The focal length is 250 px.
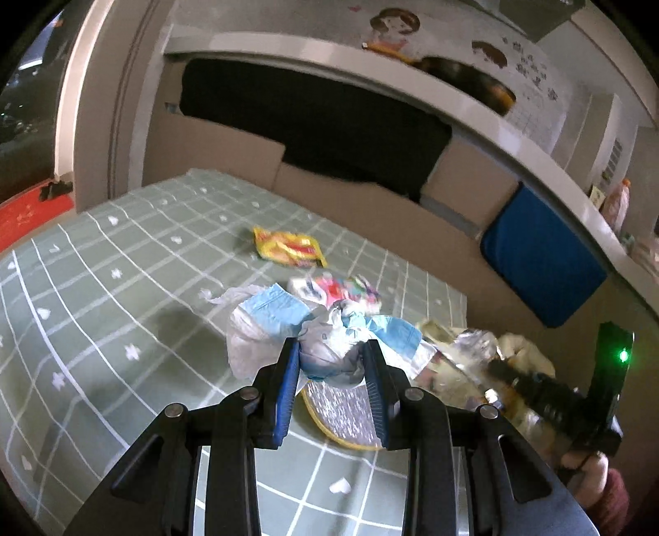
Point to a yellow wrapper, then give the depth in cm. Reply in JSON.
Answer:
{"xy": [288, 247], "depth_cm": 32.6}

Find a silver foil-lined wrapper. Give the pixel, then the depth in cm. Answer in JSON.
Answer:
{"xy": [346, 412], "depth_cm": 19.6}

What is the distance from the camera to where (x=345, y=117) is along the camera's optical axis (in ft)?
1.317

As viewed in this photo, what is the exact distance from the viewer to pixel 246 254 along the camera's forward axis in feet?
1.026

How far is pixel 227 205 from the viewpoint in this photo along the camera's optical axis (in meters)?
0.398

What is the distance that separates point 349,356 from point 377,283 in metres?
0.285

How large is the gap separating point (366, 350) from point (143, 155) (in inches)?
34.13

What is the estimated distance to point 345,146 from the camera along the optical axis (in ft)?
1.407

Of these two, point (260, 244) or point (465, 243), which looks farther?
point (465, 243)

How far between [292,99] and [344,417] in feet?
1.722

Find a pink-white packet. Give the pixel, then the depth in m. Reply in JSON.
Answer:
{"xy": [338, 288], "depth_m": 0.292}

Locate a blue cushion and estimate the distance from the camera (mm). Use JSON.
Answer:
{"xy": [540, 264], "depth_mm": 409}

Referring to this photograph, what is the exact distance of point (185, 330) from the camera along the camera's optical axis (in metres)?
0.191

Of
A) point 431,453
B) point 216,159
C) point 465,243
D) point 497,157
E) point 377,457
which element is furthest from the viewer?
point 216,159

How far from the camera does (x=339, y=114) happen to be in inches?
15.80

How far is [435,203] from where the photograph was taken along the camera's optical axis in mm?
450

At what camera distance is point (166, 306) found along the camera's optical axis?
0.657 feet

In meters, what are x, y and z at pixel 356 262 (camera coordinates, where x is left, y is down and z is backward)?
(-0.044, -0.027, -0.419)

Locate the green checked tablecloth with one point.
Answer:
[103,288]

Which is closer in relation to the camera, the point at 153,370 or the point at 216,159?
the point at 153,370

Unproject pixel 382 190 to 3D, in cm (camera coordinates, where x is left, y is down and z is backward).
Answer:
(-10.0, -16.9, -46.3)

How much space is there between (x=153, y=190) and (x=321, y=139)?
0.322m
